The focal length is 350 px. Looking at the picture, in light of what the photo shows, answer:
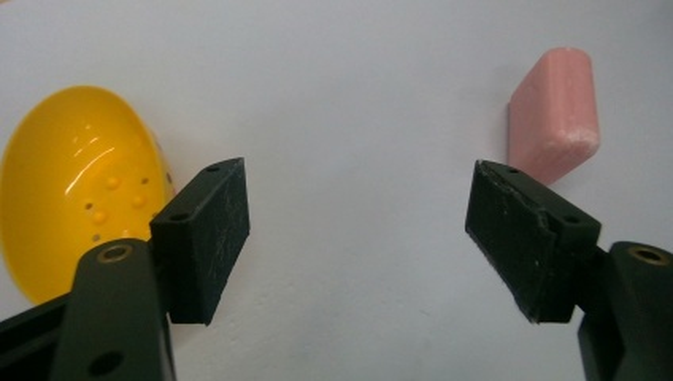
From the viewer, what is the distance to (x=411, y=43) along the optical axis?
0.284 m

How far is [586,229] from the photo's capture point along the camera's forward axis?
0.071 metres

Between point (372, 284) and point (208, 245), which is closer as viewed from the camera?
point (208, 245)

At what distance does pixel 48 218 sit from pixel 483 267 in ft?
0.787

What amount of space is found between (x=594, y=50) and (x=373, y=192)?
0.233 meters

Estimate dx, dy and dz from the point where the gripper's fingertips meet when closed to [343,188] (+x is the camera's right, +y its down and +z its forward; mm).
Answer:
(0, 3, 118)

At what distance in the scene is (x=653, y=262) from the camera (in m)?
0.066

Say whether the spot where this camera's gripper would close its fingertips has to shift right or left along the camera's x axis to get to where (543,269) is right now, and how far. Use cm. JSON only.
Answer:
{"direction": "right", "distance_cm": 4.1}

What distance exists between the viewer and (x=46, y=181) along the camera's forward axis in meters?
0.179

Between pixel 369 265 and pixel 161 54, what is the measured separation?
0.229 metres

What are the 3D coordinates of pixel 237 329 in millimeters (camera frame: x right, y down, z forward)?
(-54, 76, 187)

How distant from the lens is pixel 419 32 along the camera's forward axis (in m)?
0.290

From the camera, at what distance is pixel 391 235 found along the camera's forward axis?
0.213 metres

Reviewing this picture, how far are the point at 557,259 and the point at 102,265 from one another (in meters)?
0.094

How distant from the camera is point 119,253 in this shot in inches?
2.91

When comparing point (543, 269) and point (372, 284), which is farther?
point (372, 284)

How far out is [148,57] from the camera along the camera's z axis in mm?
268

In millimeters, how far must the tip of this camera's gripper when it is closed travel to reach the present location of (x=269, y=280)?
116

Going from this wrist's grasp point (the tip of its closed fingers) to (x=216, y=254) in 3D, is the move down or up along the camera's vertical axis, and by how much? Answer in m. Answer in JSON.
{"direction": "down", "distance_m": 0.021}

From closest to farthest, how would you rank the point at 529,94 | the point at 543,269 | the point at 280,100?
the point at 543,269 < the point at 529,94 < the point at 280,100

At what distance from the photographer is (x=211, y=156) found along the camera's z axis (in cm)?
23.2

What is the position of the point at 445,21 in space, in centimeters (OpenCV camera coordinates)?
(9.4, -14.6, 29.6)

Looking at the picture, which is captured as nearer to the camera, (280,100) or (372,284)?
(372,284)

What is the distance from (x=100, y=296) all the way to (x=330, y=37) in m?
0.270

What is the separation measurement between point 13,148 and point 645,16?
47.3 cm

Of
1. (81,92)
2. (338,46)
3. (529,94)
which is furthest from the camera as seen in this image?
(338,46)

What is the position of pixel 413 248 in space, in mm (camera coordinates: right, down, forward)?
(47, 35, 210)
